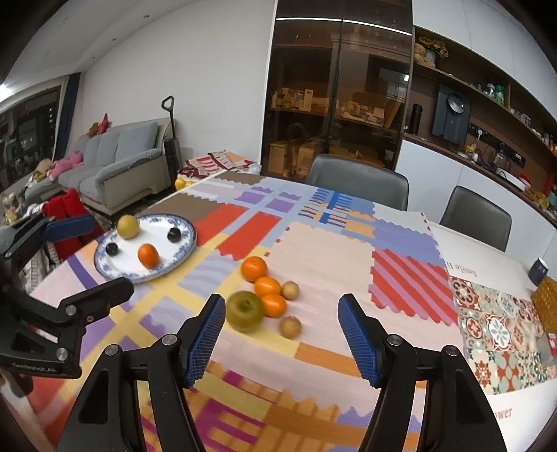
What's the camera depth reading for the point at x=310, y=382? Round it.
Approx. 20 centimetres
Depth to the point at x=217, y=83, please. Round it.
Approx. 145 centimetres
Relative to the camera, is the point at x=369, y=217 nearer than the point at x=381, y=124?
Yes
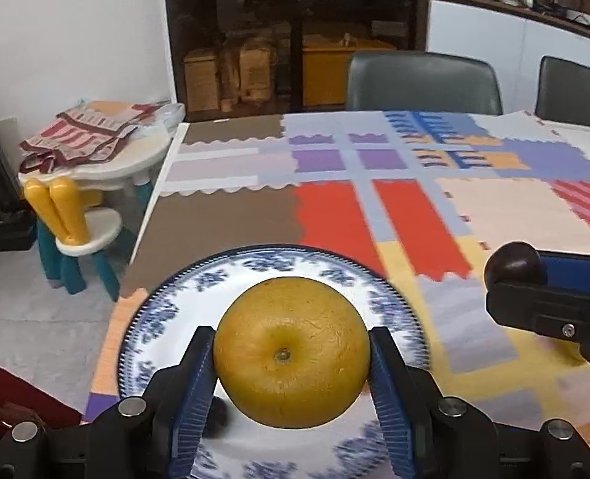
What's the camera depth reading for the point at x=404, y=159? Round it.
Approx. 51 centimetres
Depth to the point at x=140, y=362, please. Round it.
Approx. 24 centimetres
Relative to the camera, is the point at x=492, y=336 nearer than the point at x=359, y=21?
Yes
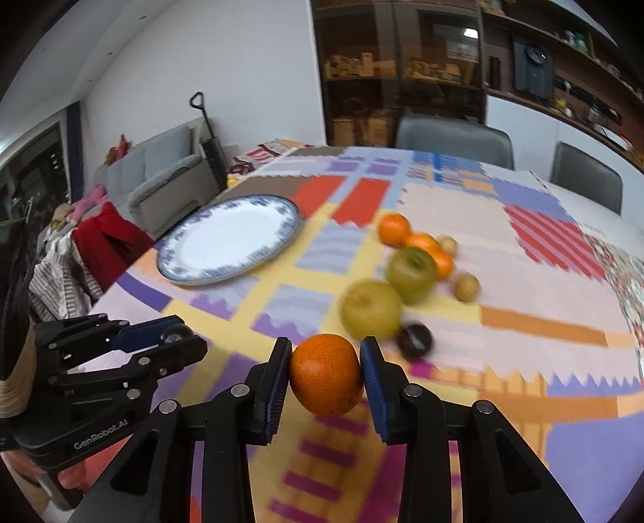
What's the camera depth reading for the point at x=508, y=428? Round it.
Approx. 5 centimetres
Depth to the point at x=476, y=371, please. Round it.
Approx. 16 centimetres
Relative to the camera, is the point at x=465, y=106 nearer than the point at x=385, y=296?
No
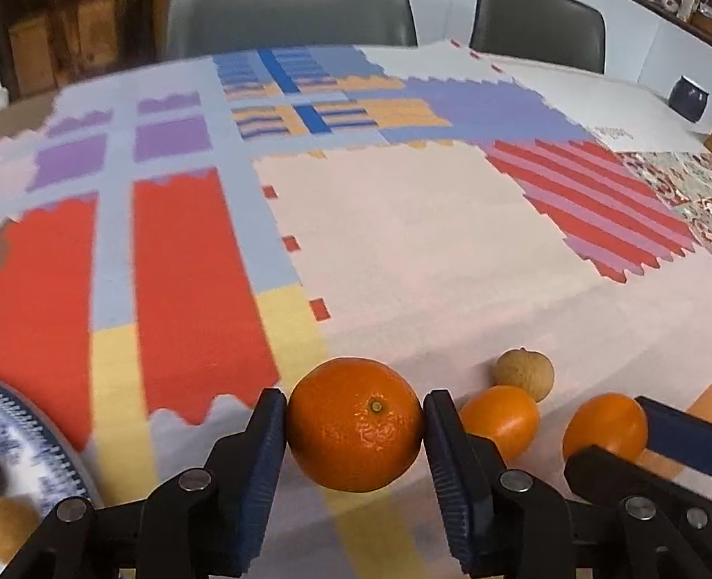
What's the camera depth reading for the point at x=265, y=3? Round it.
Approx. 47 centimetres
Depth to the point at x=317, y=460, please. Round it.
Approx. 11 centimetres
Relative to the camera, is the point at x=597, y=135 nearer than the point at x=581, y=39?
Yes
